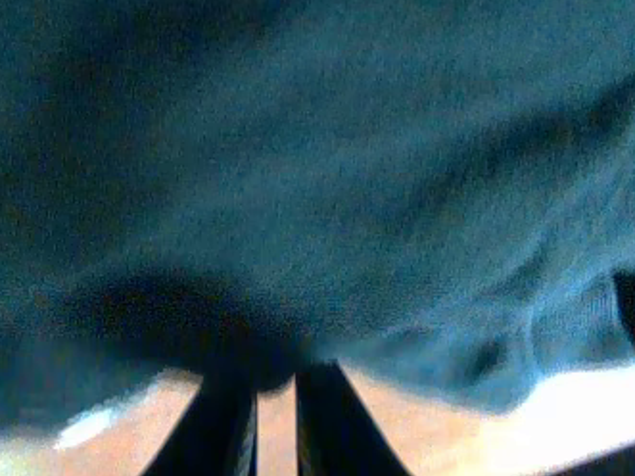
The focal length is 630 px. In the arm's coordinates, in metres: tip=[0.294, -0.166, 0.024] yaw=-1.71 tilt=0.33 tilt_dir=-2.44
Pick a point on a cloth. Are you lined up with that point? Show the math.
Cloth: pixel (252, 91)
Spot straight below the gripper: (240, 242)
Error right in the picture ≈ 0.004 m
Error up in the picture ≈ 0.027 m
Picture right, in the arm's axes = (cos(yaw), sin(yaw)) = (cos(-1.71), sin(-1.71)) = (-0.139, -0.990)
Picture up, in the arm's axes = (-sin(yaw), cos(yaw)) = (0.990, -0.139)
Move = error right · picture right + error up · picture up = 0.004 · (-0.139, -0.990) + 0.027 · (0.990, -0.139) = (0.026, -0.008) m
Target = tip + move = (0.294, -0.166) + (0.026, -0.008) = (0.320, -0.174) m
Distance to move = √(0.026² + (-0.008)²) = 0.027 m
Lined up (within 0.02 m)? 0.027 ≥ 0.02, so no
